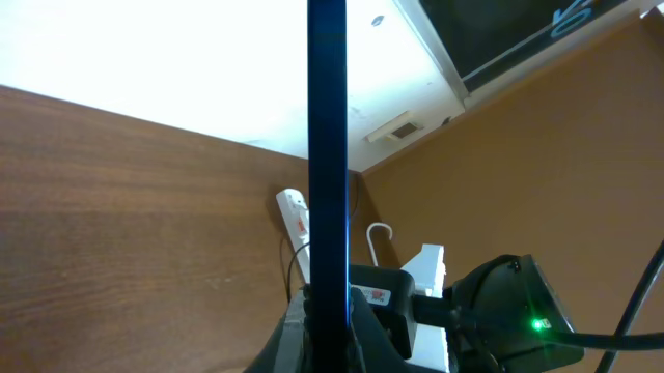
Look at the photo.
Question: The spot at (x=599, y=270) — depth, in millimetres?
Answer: I'd say 727 millimetres.

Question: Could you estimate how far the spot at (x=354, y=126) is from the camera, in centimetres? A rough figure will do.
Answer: Maybe 75 centimetres.

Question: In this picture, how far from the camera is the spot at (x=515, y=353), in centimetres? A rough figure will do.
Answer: 21 centimetres.

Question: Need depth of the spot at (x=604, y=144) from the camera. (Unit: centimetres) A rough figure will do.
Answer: About 74 centimetres.

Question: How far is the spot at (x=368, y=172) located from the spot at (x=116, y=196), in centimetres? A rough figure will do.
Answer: 77 centimetres

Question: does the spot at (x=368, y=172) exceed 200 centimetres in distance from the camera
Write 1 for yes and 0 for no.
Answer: 0

